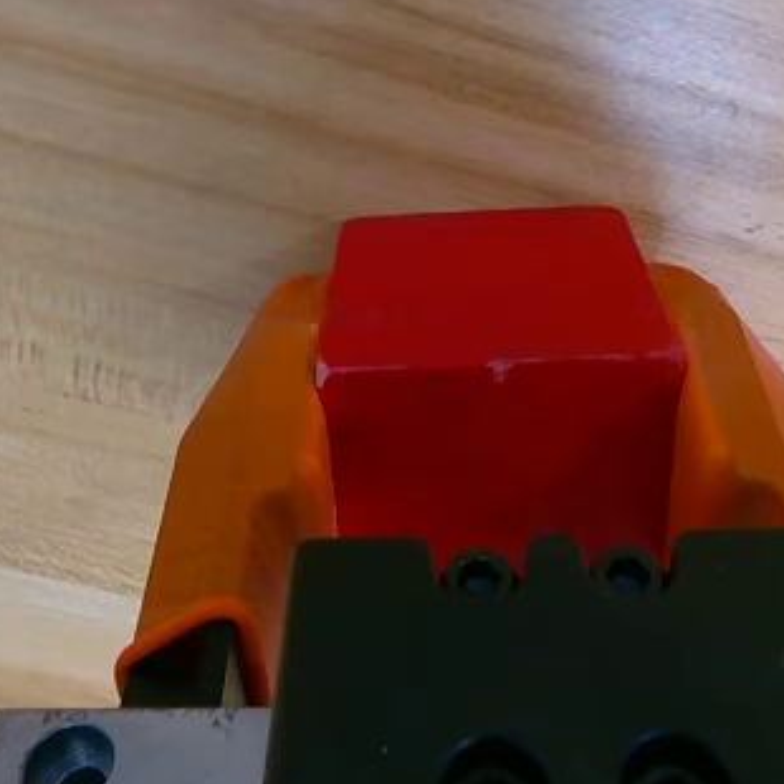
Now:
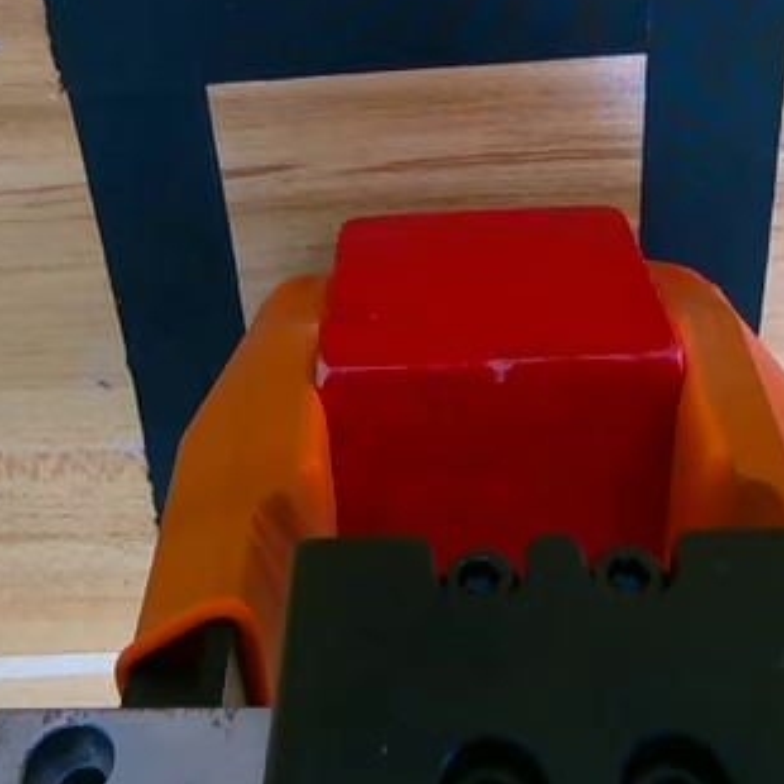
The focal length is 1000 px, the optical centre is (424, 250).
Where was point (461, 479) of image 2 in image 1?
moved
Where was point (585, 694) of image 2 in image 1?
on the gripper
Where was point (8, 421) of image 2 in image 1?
out of view
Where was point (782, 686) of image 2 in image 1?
on the gripper
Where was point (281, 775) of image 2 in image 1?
on the gripper
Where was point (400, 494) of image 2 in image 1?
moved
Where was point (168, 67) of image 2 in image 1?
out of view
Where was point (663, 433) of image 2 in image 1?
on the gripper
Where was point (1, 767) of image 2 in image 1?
on the gripper
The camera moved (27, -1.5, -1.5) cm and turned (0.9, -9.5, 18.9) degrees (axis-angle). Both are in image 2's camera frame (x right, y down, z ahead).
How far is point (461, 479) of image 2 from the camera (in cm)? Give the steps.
Same point in image 1: it moved, so can't triangulate
Estimated depth ≈ 11.3 cm
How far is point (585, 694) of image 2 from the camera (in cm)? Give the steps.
Same point in image 1: it moves with the camera, so can't triangulate
Estimated depth ≈ 6.7 cm
